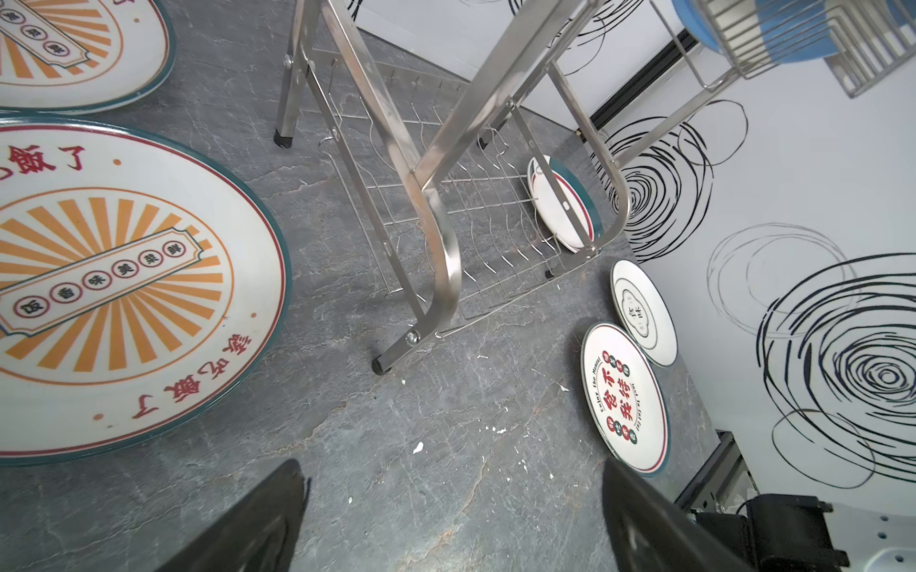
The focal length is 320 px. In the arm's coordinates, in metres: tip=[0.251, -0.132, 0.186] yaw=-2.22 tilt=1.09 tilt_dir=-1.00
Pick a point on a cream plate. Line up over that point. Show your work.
Cream plate: pixel (144, 260)
Going straight down, the gripper lands at: (309, 483)
Gap right in the image ≈ -0.132 m
Gap up in the image ≈ 0.122 m
Image right, in the arm's axes = (cos(yaw), sin(yaw)) = (cos(-2.22), sin(-2.22)) = (-0.605, -0.797)
Image up, in the arm's axes = (-sin(yaw), cos(yaw)) = (0.797, -0.605)
Move = gap right · image right + gap up · image up = -0.132 · (-0.605, -0.797) + 0.122 · (0.797, -0.605) = (0.177, 0.031) m
Goal = tip + move = (0.251, -0.132) + (0.177, 0.031) = (0.428, -0.101) m
Distance to move = √(0.177² + 0.031²) = 0.180 m
Lined up to begin with (within 0.02 m)? 0.180 ≥ 0.02, so no
